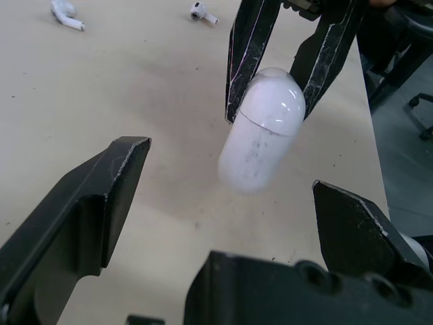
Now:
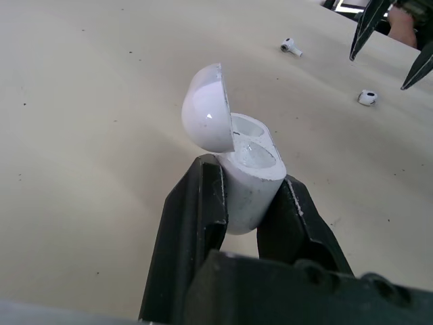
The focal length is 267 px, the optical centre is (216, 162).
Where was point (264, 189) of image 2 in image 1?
moved
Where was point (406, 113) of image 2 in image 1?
hidden
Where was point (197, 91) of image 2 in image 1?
moved
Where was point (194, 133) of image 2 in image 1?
moved
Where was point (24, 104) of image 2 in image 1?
out of view
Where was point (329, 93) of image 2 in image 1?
hidden
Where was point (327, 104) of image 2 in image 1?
hidden
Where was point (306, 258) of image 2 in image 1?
on the gripper
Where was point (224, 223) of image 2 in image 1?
on the gripper
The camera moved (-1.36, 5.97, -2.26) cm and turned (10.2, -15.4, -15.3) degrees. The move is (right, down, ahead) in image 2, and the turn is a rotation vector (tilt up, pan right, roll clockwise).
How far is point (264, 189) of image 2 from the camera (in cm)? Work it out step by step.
Match in image 1: it moved, so can't triangulate
Depth ≈ 7.2 cm
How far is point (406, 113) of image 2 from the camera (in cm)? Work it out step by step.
Match in image 1: hidden, so can't triangulate
Depth ≈ 26.6 cm
